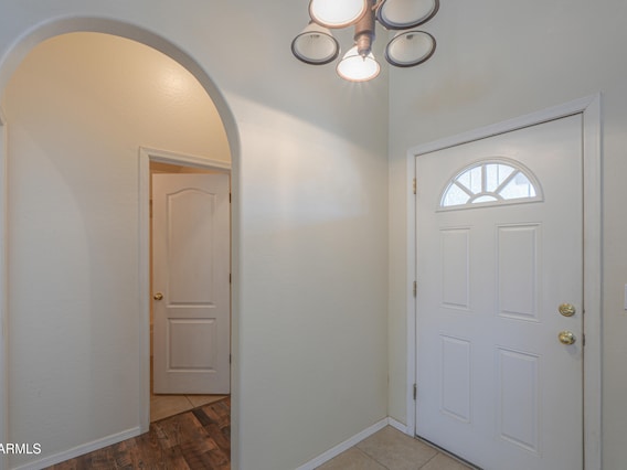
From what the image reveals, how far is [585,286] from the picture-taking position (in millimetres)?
1387

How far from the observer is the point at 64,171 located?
1.88 metres

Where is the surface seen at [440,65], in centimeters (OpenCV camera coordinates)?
(86, -115, 193)

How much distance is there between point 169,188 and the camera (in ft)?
8.64

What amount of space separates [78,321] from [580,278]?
9.71 feet

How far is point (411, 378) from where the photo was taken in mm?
2077

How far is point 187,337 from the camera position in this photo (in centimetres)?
266

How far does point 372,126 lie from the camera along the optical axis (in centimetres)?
213

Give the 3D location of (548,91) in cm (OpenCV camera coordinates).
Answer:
(123, -76, 150)

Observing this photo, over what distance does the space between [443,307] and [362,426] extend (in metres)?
1.03

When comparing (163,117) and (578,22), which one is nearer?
(578,22)

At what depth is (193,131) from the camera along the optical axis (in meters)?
2.40

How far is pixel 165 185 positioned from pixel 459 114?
8.06 ft

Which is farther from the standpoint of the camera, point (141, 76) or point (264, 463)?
point (141, 76)

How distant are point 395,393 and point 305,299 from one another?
1.15 meters

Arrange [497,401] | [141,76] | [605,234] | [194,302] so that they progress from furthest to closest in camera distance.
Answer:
[194,302]
[141,76]
[497,401]
[605,234]

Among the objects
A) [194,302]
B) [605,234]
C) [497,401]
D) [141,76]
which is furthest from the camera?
[194,302]

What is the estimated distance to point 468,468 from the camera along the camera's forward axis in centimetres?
176

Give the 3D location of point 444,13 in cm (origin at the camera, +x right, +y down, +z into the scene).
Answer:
(88, -148, 191)

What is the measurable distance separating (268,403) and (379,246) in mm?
1272

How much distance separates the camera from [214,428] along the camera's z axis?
220cm

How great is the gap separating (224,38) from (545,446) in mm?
2701
